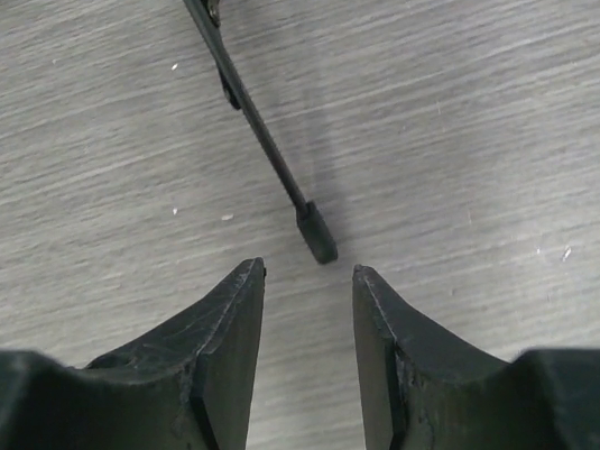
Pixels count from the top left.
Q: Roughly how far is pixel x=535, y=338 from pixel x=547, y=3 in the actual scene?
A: 120 mm
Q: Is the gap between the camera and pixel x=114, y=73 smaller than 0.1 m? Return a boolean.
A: false
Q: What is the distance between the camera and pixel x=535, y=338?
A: 170 mm
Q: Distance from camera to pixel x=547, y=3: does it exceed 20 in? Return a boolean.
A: false
